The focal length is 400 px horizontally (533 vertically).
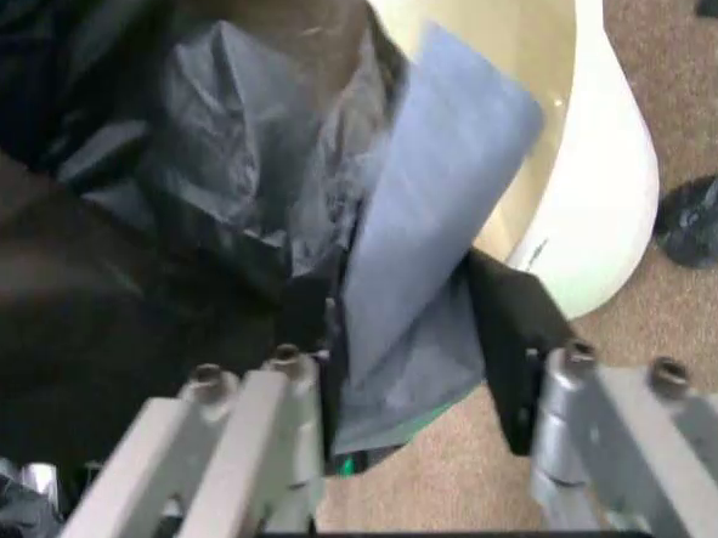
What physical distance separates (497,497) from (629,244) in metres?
0.27

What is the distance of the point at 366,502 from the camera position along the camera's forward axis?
638 millimetres

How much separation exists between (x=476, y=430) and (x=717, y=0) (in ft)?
1.34

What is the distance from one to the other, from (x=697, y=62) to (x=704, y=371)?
21.5cm

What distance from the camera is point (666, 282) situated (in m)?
0.37

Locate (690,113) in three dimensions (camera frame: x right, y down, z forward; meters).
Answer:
(0.312, -0.110, 0.367)

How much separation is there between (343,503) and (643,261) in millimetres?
524

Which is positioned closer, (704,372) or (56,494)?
(704,372)

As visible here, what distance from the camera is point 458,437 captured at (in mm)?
521

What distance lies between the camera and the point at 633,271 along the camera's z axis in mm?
387

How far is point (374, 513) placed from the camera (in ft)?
2.04

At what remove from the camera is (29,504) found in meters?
0.68

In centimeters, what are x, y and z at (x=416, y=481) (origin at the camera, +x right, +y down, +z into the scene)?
(8.2, 22.8, 56.7)

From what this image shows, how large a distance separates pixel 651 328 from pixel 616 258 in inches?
3.57

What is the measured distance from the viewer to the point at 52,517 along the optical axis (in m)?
0.66

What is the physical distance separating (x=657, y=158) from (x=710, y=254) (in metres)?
0.08

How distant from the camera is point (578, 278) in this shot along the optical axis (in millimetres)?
303

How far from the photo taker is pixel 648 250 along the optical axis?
1.253 feet

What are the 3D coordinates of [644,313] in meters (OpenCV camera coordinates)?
(0.276, 0.033, 0.378)

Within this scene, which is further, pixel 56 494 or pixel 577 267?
pixel 56 494
